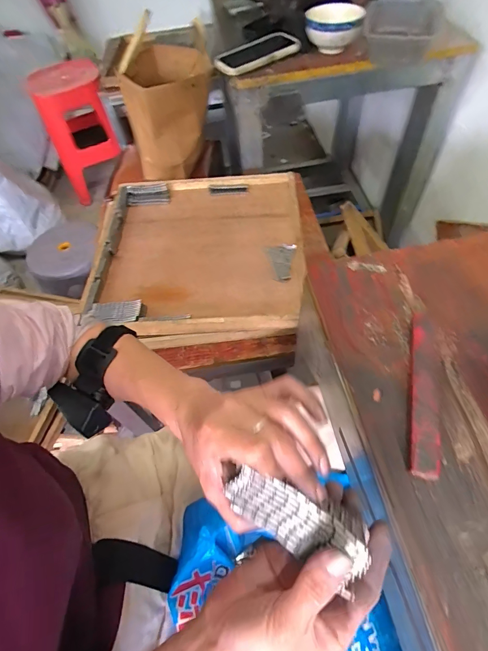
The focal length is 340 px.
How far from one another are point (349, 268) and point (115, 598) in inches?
15.87

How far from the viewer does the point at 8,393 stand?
283 millimetres

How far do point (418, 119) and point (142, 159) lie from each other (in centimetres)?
72.9

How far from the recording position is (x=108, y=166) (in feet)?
5.356

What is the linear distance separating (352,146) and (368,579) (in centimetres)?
156.7

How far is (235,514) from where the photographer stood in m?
0.231

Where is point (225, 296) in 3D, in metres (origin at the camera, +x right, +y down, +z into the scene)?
(-0.032, -0.051, 0.617)

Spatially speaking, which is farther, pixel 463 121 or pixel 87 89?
pixel 87 89

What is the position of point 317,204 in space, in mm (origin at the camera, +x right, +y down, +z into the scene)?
(307, -503, 1427)

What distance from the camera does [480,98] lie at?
0.762 metres

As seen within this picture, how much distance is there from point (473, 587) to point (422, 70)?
856 mm

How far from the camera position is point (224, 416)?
23.1cm

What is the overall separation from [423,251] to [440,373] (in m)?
0.156

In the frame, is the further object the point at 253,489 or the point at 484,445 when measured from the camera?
the point at 484,445

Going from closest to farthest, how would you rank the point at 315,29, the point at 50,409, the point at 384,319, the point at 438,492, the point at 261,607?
the point at 261,607
the point at 438,492
the point at 384,319
the point at 315,29
the point at 50,409

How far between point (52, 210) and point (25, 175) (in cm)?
42.4

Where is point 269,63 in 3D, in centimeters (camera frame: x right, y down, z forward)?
(5.2, -53.6, 70.0)

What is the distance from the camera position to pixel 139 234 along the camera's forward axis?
2.365 ft

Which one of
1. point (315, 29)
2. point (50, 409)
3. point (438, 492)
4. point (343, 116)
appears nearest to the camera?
point (438, 492)

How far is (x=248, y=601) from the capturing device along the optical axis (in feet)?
0.722

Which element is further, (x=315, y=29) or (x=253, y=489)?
(x=315, y=29)

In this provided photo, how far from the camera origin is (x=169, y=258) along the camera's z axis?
0.687 metres

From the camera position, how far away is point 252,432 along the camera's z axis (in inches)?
8.74
